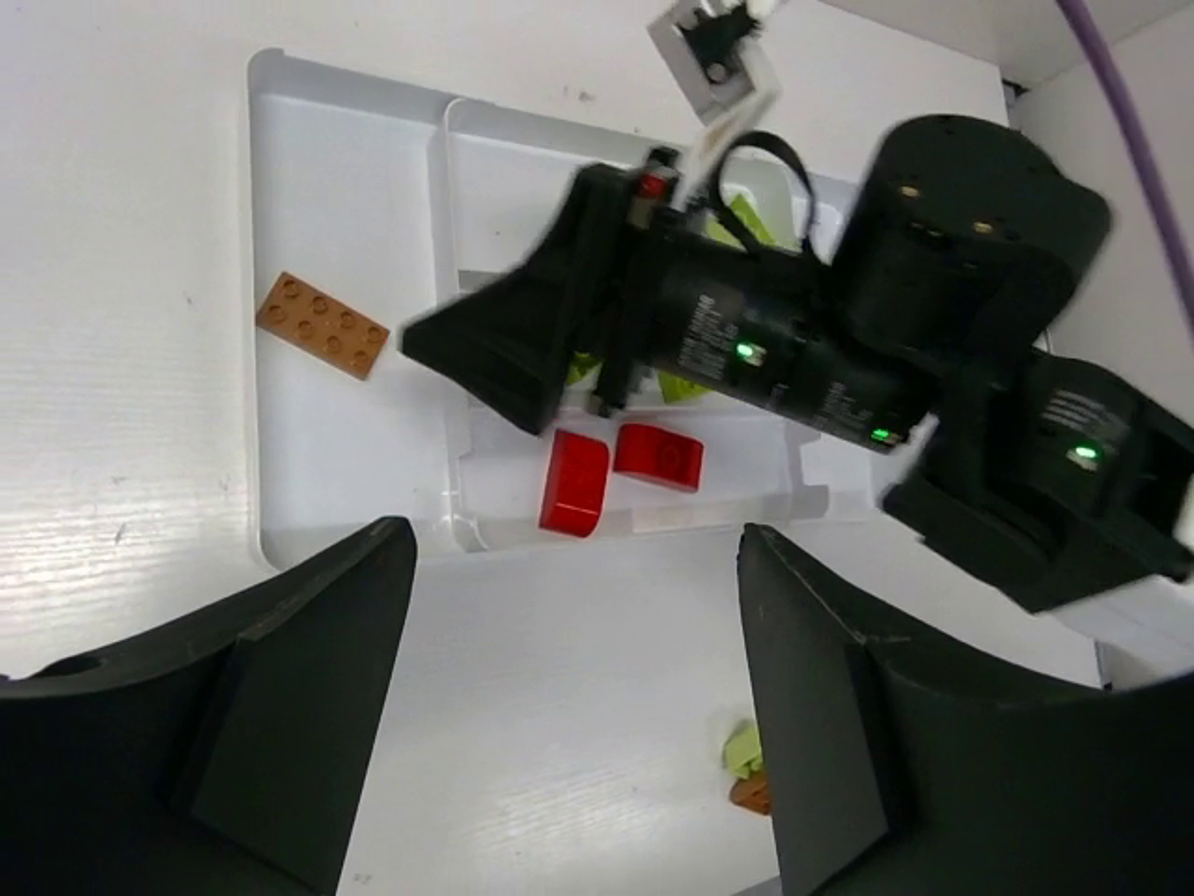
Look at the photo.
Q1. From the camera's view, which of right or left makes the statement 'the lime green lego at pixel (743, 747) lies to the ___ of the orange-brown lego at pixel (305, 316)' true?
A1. Right.

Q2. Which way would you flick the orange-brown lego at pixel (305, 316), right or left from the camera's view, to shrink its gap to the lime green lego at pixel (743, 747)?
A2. Right.

